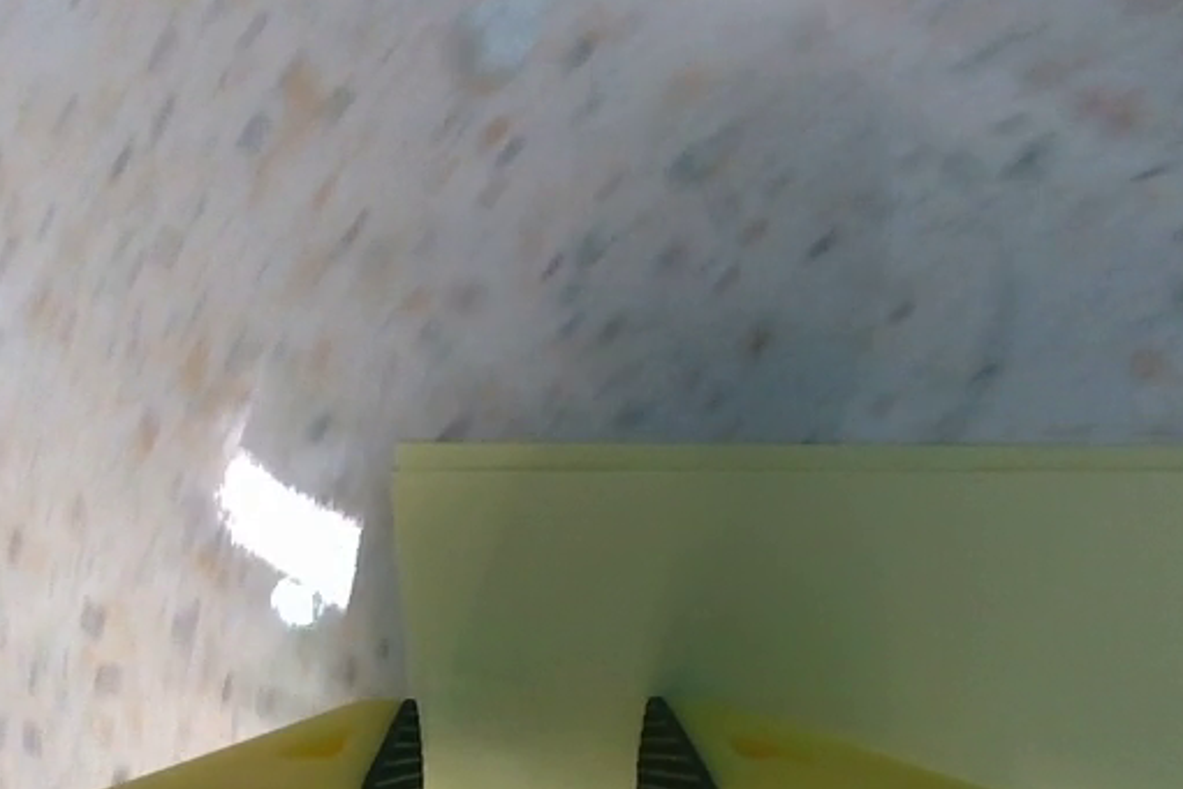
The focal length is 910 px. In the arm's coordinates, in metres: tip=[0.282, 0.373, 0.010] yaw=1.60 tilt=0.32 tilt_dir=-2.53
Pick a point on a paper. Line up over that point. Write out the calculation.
Paper: at (866, 586)
Going straight down, the gripper lands at: (538, 734)
Gap right in the image ≈ 0.032 m
Gap up in the image ≈ 0.018 m
Image right, in the arm's axes = (cos(yaw), sin(yaw)) = (cos(1.60), sin(1.60)) = (-0.029, 1.000)
Image up, in the arm's axes = (-sin(yaw), cos(yaw)) = (-1.000, -0.029)
Move = gap right · image right + gap up · image up = 0.032 · (-0.029, 1.000) + 0.018 · (-1.000, -0.029) = (-0.019, 0.031) m
New position = tip + move = (0.282, 0.373) + (-0.019, 0.031) = (0.263, 0.404) m
Length of the move = √((-0.019)² + 0.031²) = 0.036 m
Already lined up (within 0.02 m)? 0.036 ≥ 0.02, so no
